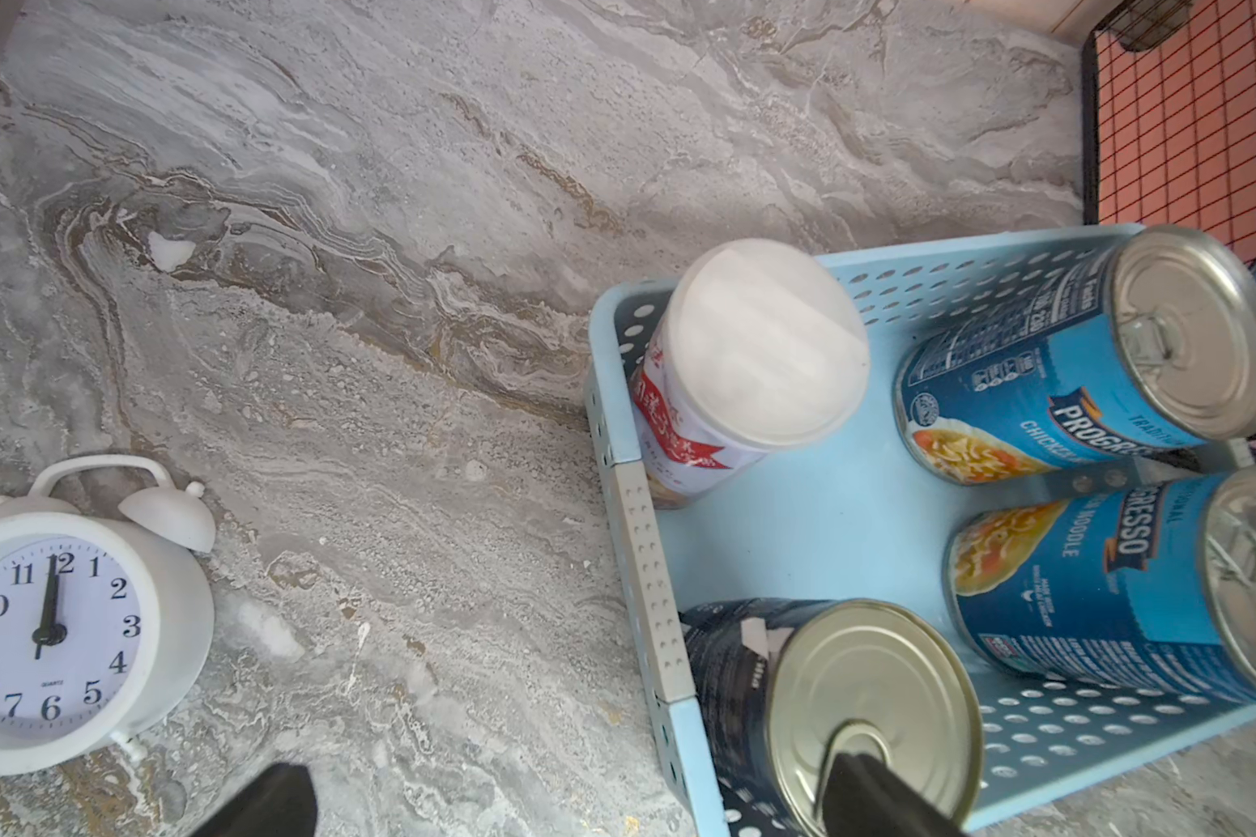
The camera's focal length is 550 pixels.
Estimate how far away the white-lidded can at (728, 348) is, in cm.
16.1
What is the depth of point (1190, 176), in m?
0.316
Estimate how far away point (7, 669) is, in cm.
19.7
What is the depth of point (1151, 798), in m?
0.295
